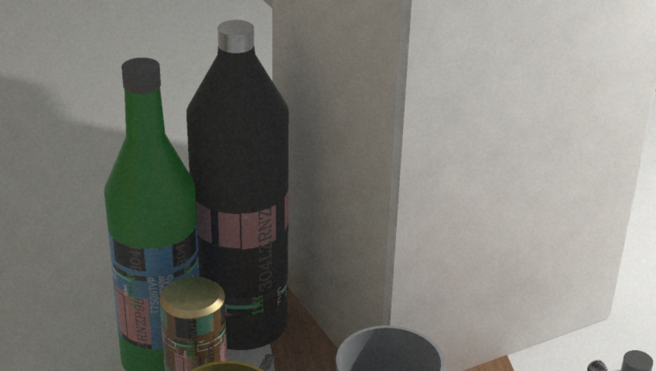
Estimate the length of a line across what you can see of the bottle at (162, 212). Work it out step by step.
True size ≈ 7.3 cm
Edges: (107, 216), (195, 211)
Apparent size = √((195 - 107)² + (216 - 211)²) = 88 px
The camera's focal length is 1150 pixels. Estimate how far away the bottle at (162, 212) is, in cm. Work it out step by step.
Distance from the camera = focal length · true size / apparent size = 1150 · 7.3 / 88 = 95.4 cm
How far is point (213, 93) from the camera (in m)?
0.957
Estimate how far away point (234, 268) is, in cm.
102.9
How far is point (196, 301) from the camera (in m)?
0.930
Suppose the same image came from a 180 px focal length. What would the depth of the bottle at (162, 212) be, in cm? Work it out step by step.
Distance from the camera = focal length · true size / apparent size = 180 · 7.3 / 88 = 14.9 cm
